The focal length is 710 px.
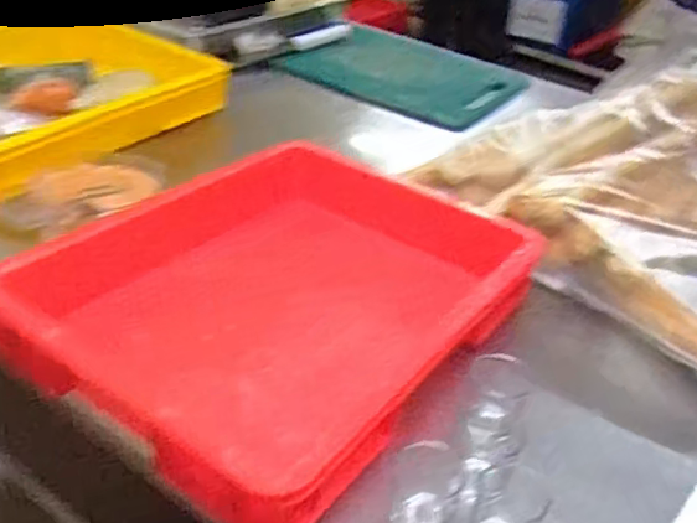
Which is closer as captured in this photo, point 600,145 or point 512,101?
point 600,145

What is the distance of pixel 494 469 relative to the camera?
1.793 feet

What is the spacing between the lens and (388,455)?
56.4 cm

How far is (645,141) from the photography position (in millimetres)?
916

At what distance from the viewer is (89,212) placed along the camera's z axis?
0.762 m

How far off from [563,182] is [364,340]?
0.314m

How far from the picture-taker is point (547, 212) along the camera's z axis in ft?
2.649

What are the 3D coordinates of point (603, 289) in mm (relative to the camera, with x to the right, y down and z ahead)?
(276, 30, 771)

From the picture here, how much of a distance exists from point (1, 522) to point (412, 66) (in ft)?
3.651

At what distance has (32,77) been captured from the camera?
104.1 centimetres

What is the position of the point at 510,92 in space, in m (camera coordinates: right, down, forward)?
(0.300, -0.313, 1.319)

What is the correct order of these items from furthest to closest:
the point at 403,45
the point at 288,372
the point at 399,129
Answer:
1. the point at 403,45
2. the point at 399,129
3. the point at 288,372

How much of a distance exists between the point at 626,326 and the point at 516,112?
23.14 inches

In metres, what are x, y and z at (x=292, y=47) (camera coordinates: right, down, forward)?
(-0.111, -0.419, 1.397)

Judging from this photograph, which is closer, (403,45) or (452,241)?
(452,241)

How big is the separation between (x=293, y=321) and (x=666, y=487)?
371 millimetres

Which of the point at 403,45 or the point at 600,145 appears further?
the point at 403,45

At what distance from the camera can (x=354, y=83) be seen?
135.4cm

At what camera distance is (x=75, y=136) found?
0.910m

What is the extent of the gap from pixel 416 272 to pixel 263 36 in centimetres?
78.0

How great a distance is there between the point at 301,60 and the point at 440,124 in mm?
343

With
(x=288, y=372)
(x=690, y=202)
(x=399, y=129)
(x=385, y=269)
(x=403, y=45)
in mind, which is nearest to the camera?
(x=288, y=372)

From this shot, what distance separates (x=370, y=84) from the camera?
1345mm
